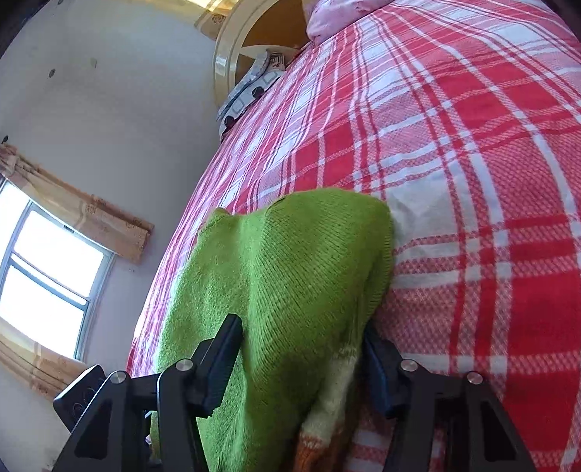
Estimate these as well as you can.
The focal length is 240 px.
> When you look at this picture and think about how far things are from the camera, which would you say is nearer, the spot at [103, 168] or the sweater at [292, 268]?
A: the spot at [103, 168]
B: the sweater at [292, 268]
B
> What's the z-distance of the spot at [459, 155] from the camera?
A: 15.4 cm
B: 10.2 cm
B
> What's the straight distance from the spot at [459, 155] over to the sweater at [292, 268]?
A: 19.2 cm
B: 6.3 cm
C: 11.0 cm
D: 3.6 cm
C
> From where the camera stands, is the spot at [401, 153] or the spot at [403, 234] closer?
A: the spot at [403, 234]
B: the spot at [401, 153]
A
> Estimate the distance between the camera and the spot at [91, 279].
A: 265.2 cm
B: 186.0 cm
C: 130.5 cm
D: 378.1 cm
C
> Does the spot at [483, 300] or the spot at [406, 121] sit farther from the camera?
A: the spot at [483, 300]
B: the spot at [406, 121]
B
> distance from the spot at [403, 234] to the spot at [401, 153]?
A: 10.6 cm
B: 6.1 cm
B
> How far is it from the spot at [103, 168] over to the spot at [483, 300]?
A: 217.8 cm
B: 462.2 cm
A
